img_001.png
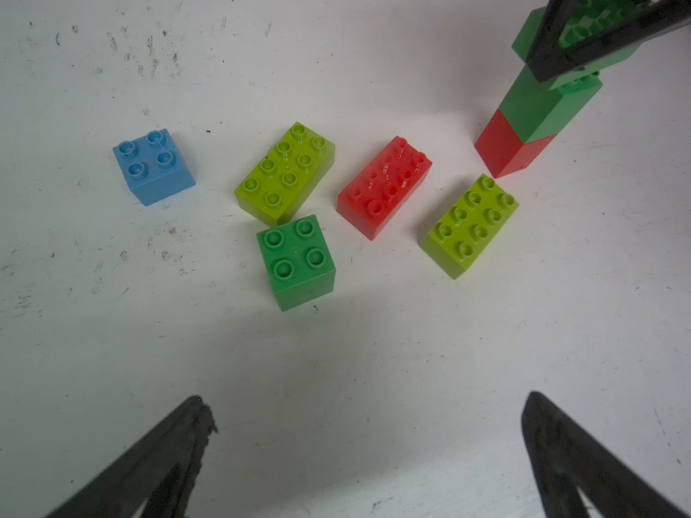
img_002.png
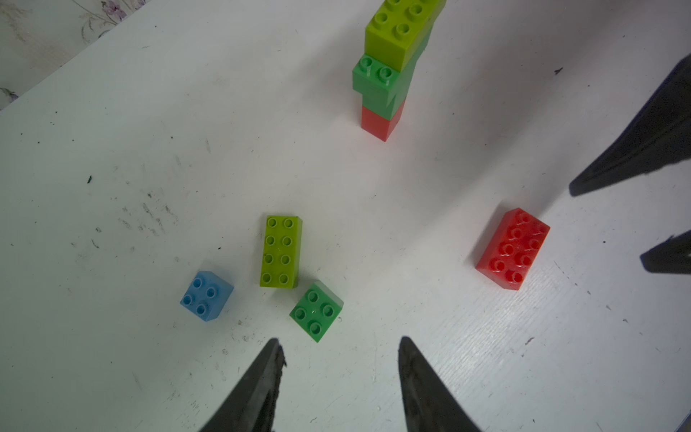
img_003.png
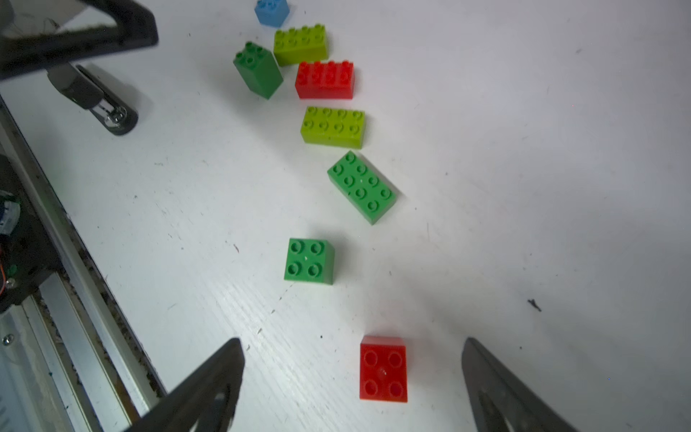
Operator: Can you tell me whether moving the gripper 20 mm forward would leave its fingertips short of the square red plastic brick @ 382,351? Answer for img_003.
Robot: Yes.
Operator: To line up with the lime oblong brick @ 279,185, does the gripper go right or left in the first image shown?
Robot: Left.
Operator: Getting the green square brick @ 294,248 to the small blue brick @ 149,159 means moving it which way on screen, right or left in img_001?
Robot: Left.
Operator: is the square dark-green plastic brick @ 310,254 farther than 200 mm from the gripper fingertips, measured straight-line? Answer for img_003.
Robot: No.
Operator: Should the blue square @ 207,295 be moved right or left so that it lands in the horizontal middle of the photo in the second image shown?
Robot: Right.
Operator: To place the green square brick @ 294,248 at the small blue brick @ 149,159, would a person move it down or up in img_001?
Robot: Up.
